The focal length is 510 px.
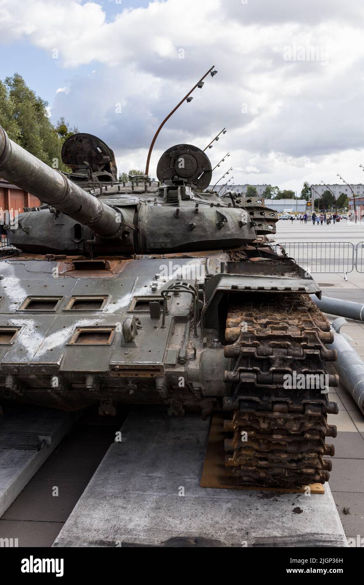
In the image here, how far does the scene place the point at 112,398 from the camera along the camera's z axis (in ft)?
18.9

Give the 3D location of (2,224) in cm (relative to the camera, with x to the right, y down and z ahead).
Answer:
(-313, -118, 887)

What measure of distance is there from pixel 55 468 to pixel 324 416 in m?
3.49

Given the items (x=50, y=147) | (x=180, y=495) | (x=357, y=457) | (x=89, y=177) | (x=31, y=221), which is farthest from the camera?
(x=50, y=147)

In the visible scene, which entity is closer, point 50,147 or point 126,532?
point 126,532

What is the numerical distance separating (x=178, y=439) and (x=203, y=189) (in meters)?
5.50

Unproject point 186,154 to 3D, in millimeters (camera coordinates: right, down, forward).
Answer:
(86, -2677, 9859)

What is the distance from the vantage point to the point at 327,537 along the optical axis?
4.83m

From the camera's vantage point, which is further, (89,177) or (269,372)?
(89,177)

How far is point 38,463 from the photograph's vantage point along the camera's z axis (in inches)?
249

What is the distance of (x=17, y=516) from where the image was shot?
5.50 metres

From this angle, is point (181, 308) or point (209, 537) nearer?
point (209, 537)

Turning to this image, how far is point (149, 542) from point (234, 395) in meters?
1.60

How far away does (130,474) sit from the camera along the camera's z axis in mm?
5961

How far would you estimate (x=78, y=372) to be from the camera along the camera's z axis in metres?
5.18

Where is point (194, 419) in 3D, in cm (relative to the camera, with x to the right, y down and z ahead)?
(18, 187, 746)

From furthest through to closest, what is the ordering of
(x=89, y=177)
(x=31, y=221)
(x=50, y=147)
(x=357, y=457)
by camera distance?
(x=50, y=147) → (x=89, y=177) → (x=31, y=221) → (x=357, y=457)

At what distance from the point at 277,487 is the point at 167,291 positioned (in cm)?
246

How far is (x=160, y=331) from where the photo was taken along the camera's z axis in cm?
555

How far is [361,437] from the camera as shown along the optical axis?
7.08 metres

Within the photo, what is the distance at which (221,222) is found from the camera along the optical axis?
7.60 metres

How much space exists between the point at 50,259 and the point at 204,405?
3195 millimetres

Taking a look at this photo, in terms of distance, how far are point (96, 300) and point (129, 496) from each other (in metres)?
2.26
